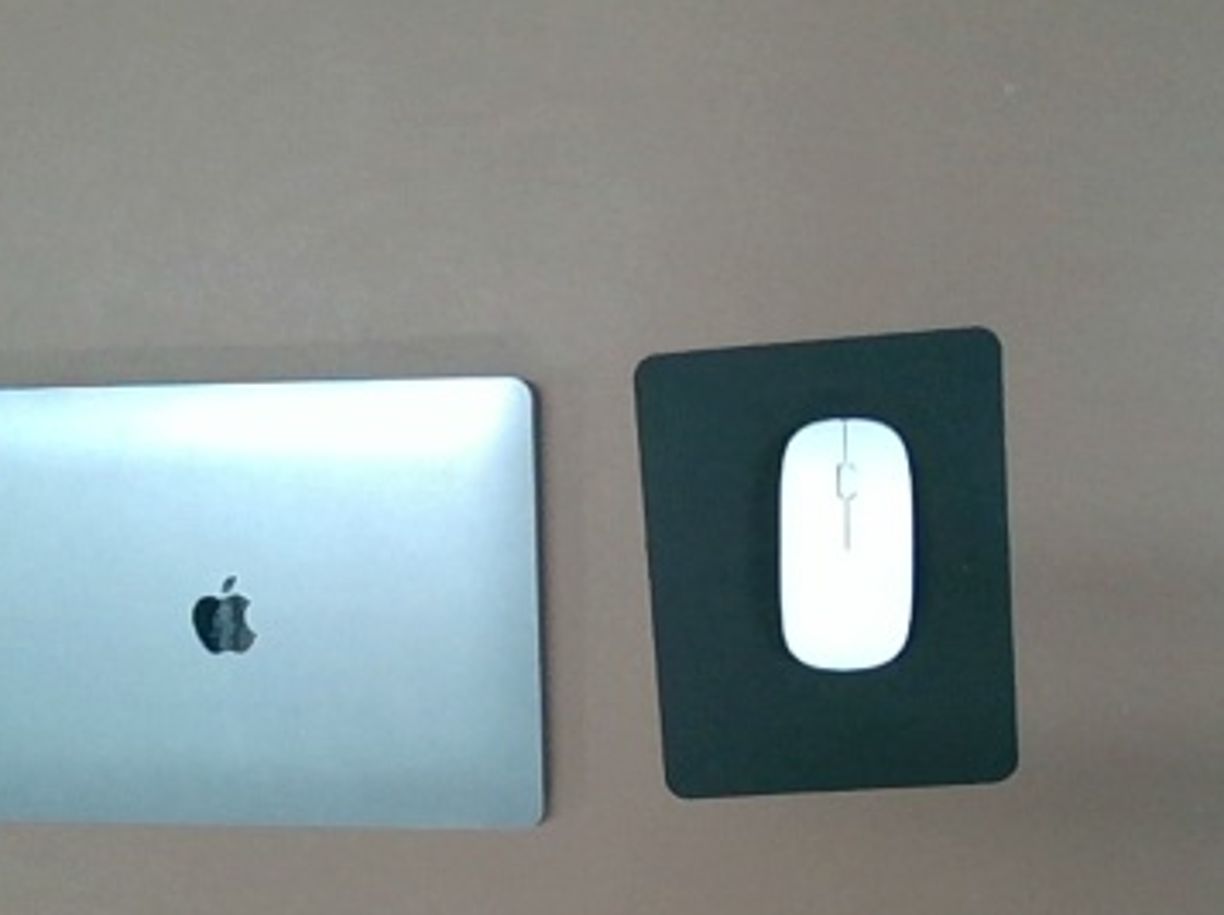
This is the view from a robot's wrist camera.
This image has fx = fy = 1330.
<question>To grasp the white mouse, what opening width is needed?</question>
<answer>5.8 centimeters.</answer>
<question>How long do you think the white mouse is?</question>
<answer>11.3 centimeters.</answer>
<question>Find the depth of the silver laptop.</question>
<answer>63.3 centimeters.</answer>
<question>Guess how far the white mouse is from the lens.</question>
<answer>58.7 centimeters.</answer>
